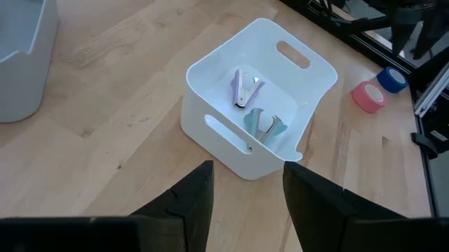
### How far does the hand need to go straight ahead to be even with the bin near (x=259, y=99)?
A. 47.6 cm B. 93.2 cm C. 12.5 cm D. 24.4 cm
D.

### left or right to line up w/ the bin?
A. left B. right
B.

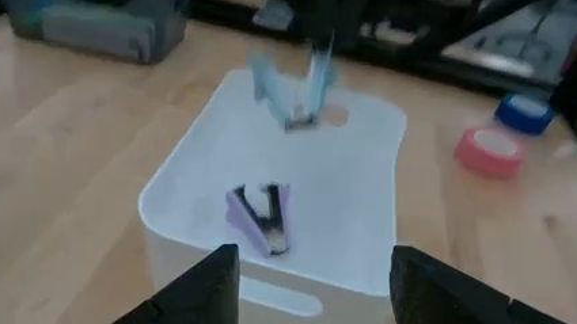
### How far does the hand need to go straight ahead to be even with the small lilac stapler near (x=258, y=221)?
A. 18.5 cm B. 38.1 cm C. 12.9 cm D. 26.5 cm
A.

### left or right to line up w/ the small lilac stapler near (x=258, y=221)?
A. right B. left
B.

